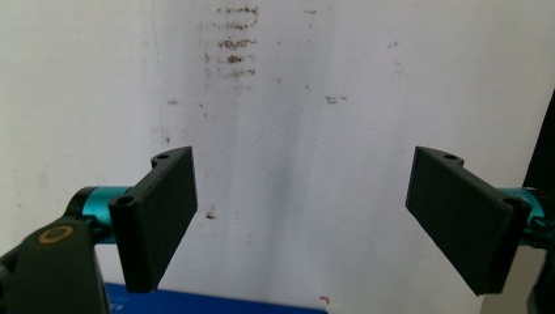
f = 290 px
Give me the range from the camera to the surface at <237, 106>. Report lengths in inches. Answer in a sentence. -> The distance from the camera to the surface at <237, 106> is 8.9 in.
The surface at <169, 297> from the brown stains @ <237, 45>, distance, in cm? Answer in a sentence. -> The direct distance between the surface at <169, 297> and the brown stains @ <237, 45> works out to 23.9 cm.
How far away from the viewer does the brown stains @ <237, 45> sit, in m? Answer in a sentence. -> The range from the camera to the brown stains @ <237, 45> is 0.214 m.
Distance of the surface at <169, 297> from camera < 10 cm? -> No.
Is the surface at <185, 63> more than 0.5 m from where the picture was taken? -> No.
